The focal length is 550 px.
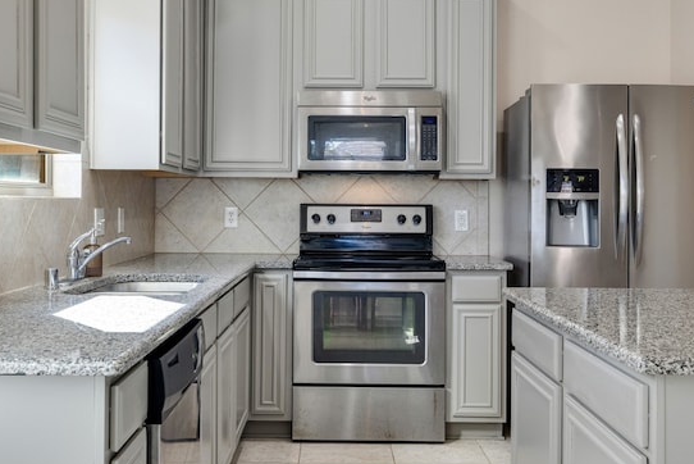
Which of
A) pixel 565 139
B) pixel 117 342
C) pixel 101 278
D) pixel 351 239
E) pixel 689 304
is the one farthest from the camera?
pixel 351 239

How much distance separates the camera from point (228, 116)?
9.88 ft

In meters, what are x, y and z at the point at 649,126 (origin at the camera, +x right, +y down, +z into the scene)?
(1.50, -0.52, 2.65)

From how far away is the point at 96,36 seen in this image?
240cm

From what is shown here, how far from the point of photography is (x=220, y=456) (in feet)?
7.19

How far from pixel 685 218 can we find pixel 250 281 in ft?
7.25

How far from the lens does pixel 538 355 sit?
169cm

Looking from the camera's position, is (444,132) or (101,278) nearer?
(101,278)

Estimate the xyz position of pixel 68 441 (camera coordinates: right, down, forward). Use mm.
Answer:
(-548, 412, 1099)

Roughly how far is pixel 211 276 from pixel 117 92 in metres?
0.92

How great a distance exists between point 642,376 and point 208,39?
8.80ft

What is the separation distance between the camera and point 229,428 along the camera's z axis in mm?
2361

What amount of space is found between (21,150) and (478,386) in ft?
7.52

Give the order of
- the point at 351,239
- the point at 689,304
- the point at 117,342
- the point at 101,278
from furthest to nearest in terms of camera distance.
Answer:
the point at 351,239 > the point at 101,278 > the point at 689,304 > the point at 117,342

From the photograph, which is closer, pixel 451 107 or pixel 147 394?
pixel 147 394

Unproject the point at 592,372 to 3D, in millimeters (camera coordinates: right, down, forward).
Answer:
(603, 344, 1333)

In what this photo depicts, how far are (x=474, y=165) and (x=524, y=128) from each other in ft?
1.09

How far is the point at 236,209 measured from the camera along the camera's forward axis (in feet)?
10.9

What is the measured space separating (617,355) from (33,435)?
121cm

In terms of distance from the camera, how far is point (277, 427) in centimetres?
294

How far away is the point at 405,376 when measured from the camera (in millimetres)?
2803

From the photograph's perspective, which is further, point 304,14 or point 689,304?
point 304,14

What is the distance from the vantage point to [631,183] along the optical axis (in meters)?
2.67
